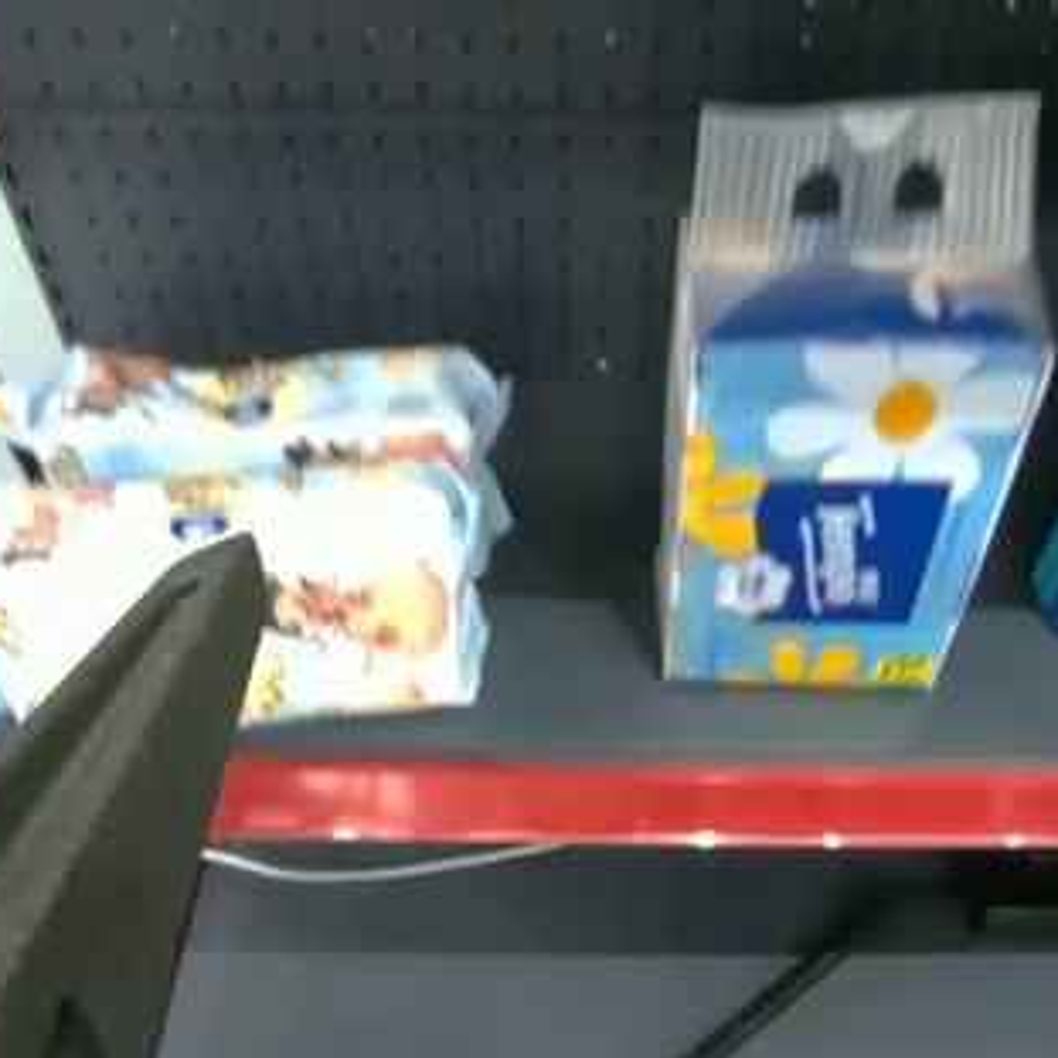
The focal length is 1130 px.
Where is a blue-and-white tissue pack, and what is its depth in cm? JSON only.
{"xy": [858, 406], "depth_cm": 42.6}
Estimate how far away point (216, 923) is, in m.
0.90
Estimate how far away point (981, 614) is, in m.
0.60
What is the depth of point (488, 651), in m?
0.57
